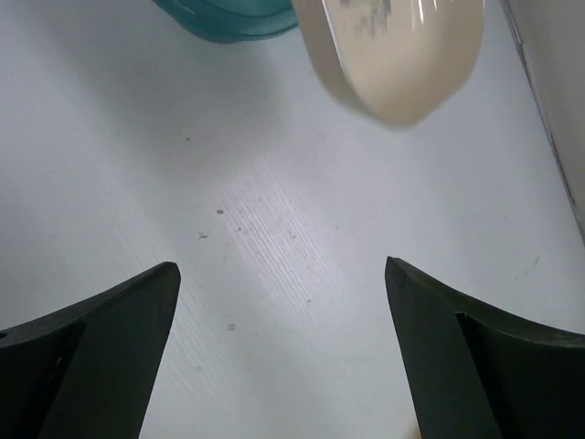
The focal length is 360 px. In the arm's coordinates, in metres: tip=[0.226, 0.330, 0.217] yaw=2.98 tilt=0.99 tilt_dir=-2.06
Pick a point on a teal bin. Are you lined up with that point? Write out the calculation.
Teal bin: pixel (216, 20)
Going straight down, the gripper lands at: (194, 252)
Offset right in the image ≈ -0.001 m
Offset up in the image ≈ 0.166 m
Image right, in the arm's axes = (cos(yaw), sin(yaw)) = (cos(2.98), sin(2.98)) = (-0.987, 0.161)
Image up, in the arm's axes = (-sin(yaw), cos(yaw)) = (-0.161, -0.987)
Move = offset right · image right + offset up · image up = -0.001 · (-0.987, 0.161) + 0.166 · (-0.161, -0.987) = (-0.026, -0.164) m
New position = tip + move = (0.226, 0.330) + (-0.026, -0.164) = (0.200, 0.166) m
Distance to move = √((-0.026)² + (-0.164)²) = 0.166 m
Lined up (within 0.02 m)? 0.166 ≥ 0.02, so no
